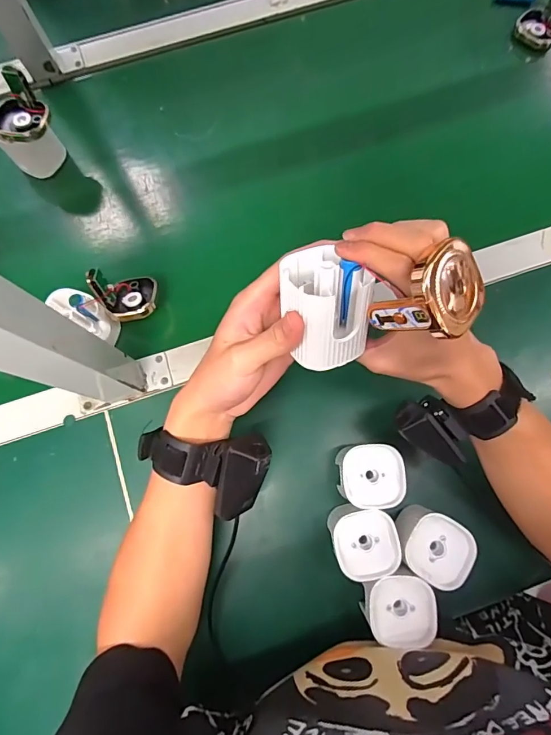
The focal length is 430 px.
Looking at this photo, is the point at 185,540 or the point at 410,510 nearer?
the point at 185,540

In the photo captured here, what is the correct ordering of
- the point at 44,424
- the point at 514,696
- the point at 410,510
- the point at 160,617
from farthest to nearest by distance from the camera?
1. the point at 44,424
2. the point at 410,510
3. the point at 160,617
4. the point at 514,696

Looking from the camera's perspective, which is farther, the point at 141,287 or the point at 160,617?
the point at 141,287

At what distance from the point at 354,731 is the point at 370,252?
0.901ft

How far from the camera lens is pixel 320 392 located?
1.637 ft

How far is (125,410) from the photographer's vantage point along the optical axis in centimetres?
47.8

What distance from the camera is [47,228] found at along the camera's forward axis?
51.9cm

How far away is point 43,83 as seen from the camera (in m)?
0.562

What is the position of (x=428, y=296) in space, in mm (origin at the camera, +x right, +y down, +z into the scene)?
(84, -39, 234)

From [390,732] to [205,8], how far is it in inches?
31.06

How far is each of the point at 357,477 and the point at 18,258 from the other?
0.442 metres

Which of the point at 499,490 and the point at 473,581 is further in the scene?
the point at 473,581

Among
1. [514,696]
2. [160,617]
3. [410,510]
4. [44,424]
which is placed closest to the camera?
[514,696]

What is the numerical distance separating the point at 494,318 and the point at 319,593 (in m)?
0.358

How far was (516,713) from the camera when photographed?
24.4 cm

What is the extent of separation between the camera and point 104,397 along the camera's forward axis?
472mm

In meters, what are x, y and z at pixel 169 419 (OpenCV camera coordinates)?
(-0.080, 0.039, 0.334)

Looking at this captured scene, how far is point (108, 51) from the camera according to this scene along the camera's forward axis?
57.6 centimetres

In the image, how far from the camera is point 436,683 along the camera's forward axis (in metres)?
0.287

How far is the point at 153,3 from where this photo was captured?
626 millimetres

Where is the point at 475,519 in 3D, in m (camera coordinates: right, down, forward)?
(0.203, 0.152, 0.441)

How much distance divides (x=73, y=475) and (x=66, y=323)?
0.710 feet

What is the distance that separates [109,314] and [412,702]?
16.02 inches
